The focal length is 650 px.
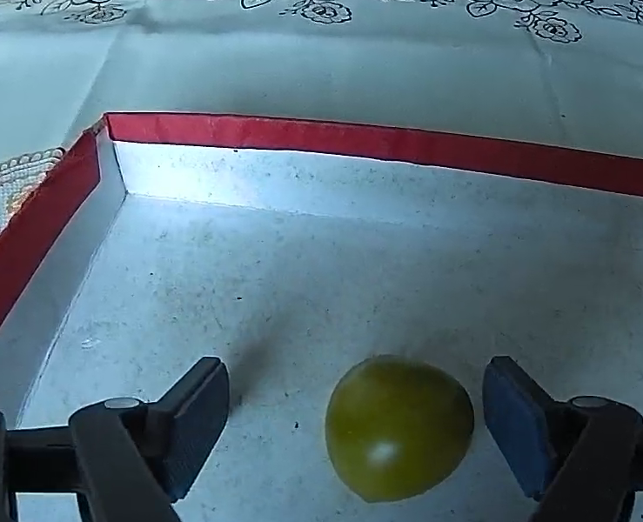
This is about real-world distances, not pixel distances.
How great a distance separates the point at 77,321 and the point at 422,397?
0.11 m

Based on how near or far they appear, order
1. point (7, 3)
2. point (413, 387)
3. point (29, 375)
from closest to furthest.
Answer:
point (413, 387) → point (29, 375) → point (7, 3)

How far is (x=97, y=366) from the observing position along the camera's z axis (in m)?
0.18

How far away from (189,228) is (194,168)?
2.0cm

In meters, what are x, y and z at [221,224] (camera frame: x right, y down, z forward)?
(-0.033, -0.012, 0.211)

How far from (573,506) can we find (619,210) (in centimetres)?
14.7

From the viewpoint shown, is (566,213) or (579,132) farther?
(579,132)

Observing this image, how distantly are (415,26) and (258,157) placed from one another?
0.15 metres

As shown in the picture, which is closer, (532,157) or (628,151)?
(532,157)

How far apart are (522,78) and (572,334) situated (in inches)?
5.52

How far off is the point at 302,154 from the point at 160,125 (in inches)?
1.82

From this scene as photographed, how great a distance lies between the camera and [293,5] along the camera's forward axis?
1.046ft

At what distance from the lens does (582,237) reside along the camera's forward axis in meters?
0.20

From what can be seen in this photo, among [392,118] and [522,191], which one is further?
[392,118]

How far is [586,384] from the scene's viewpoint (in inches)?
6.70

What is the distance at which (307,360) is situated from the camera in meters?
0.18

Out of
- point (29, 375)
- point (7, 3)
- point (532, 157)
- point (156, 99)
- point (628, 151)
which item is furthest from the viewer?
point (7, 3)

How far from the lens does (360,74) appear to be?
27.4cm

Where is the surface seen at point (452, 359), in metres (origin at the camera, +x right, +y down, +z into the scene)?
(0.036, 0.028, 0.178)

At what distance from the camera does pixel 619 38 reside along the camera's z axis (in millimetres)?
301

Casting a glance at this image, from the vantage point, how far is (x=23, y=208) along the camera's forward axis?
172 mm

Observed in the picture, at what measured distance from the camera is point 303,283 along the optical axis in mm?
196

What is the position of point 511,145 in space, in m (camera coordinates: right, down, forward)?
(0.058, -0.035, 0.191)
